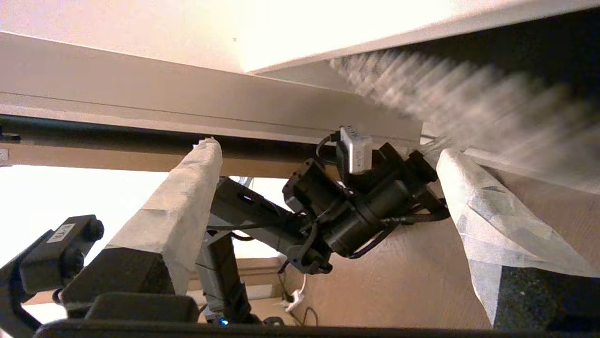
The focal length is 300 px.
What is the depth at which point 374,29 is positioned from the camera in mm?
168

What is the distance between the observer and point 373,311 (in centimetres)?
102.0

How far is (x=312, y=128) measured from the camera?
2.136 feet

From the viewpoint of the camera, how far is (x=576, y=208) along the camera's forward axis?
0.52 meters

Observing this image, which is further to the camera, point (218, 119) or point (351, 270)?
point (351, 270)

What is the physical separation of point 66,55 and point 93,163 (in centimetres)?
21.4

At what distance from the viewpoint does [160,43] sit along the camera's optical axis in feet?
1.64

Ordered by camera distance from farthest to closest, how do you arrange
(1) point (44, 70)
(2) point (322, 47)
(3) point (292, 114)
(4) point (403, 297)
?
1. (4) point (403, 297)
2. (3) point (292, 114)
3. (1) point (44, 70)
4. (2) point (322, 47)

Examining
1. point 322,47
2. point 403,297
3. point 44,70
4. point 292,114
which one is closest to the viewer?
point 322,47

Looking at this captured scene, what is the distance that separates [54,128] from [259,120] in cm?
38.7

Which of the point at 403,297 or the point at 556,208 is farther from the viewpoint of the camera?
the point at 403,297

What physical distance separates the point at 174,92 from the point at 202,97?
4.7 centimetres

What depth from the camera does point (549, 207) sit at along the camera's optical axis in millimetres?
554

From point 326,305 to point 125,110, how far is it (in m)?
1.17

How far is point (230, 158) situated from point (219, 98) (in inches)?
6.69

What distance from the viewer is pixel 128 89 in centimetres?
49.7

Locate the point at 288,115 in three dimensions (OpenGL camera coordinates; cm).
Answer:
(-2.9, 11.2, -62.1)

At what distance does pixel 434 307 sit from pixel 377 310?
0.26 meters

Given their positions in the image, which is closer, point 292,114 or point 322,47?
point 322,47

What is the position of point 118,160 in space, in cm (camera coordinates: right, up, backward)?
(-37.3, 2.0, -60.8)

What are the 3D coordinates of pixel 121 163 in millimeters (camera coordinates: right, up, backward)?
(-369, 15, -611)

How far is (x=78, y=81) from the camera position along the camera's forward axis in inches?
18.53

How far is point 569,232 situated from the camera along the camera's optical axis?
1.715 feet
